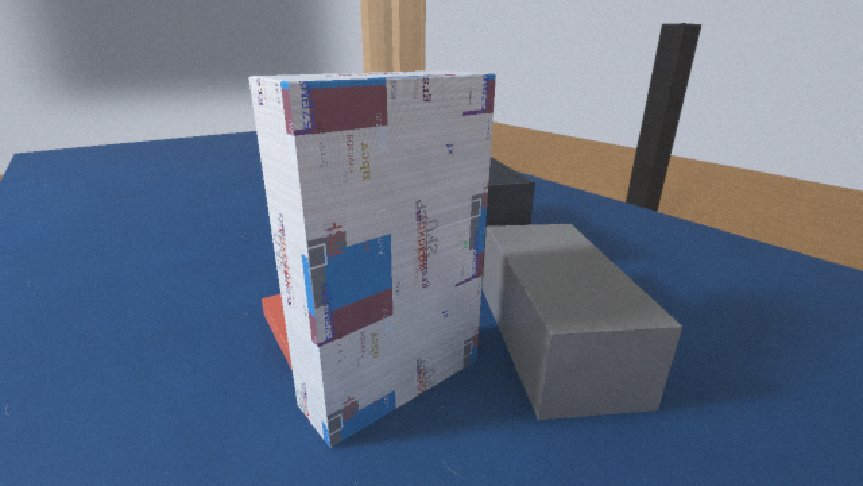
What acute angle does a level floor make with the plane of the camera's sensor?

About 66°

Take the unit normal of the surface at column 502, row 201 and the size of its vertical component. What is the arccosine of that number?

About 90°

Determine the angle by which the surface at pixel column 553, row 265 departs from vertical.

About 90°

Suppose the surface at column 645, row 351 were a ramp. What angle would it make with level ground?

About 90°

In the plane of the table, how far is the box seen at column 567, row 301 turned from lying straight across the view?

About 84°

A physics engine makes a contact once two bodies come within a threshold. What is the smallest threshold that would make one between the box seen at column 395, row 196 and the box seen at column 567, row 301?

About 3cm

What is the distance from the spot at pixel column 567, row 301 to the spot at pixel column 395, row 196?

About 13cm

